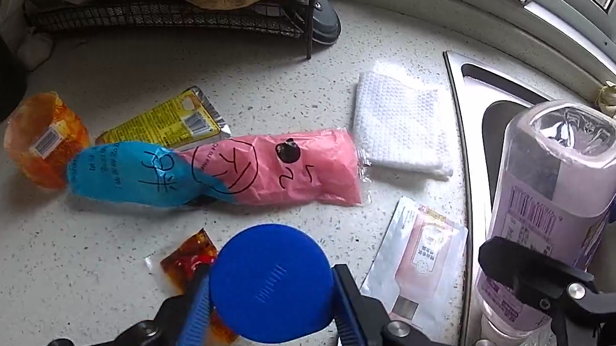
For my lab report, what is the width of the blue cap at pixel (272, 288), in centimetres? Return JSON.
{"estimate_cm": 4.3}

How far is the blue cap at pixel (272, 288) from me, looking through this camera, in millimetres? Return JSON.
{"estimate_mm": 101}

